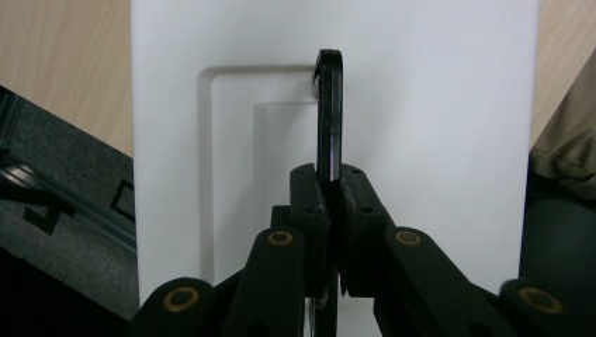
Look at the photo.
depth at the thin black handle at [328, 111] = 9.4 cm.
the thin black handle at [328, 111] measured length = 4.2 cm.
